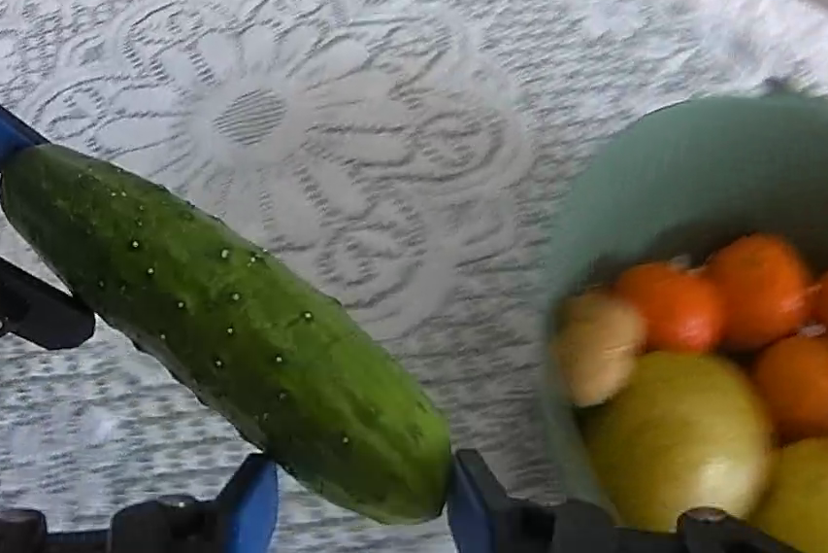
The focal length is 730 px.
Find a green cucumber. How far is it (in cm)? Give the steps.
Location: (263, 347)
Endpoints: (184, 384), (283, 265)
Size in pixels = √((283 − 184)² + (384 − 265)²) = 155 px
Physical size ≈ 3.1 cm
Distance from the camera = focal length × physical size ÷ size in pixels = 730 × 3.1 ÷ 155 = 14.6 cm
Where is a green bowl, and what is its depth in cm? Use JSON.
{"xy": [694, 176], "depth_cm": 24.8}
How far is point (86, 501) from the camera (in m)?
0.246
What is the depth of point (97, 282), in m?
0.166
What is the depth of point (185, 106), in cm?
34.1
